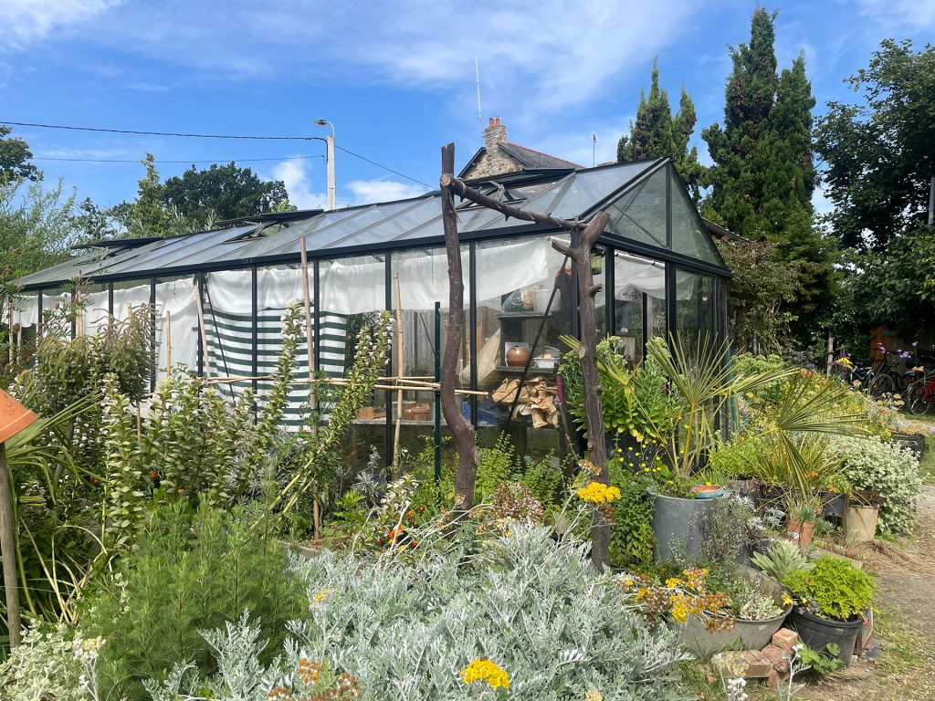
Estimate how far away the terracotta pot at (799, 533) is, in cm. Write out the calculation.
Edge pixels: (785, 527), (814, 527)
Physical size ≈ 18.8 cm
Size in pixels = 814 - 785 = 29 px
Focal length ≈ 630 px
Distance from the camera = focal length × physical size / size in pixels = 630 × 18.8 / 29 = 408.4 cm
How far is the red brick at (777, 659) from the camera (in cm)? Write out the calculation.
Edge pixels: (768, 645), (787, 671)
Physical size ≈ 14.2 cm
Size in pixels = √((787 - 768)² + (671 - 645)²) = 32 px
Distance from the camera = focal length × physical size / size in pixels = 630 × 14.2 / 32 = 279.6 cm
